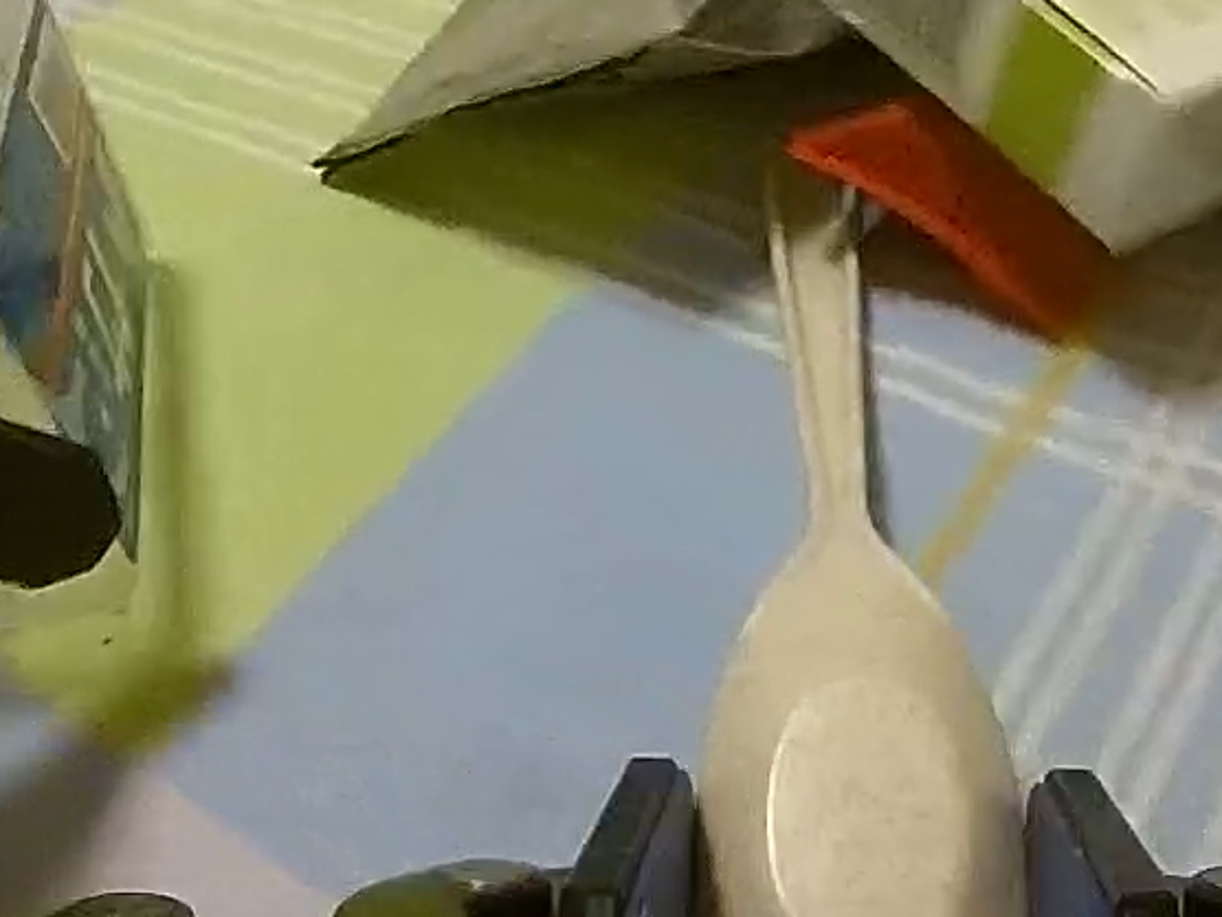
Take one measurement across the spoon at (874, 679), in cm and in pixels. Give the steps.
True size ~ 2.4 cm
Edges: (712, 693), (975, 671)
Size in the image = sqrt((975 - 712)**2 + (693 - 671)**2) = 264 px
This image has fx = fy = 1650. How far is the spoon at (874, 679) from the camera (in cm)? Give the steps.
Distance = focal length * true size / size in the image = 1650 * 2.4 / 264 = 15.0 cm
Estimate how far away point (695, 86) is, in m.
0.276
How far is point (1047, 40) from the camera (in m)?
0.203
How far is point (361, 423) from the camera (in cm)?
22.6
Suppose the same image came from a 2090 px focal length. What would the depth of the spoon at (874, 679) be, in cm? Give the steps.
Distance = focal length * true size / size in the image = 2090 * 2.4 / 264 = 19.0 cm
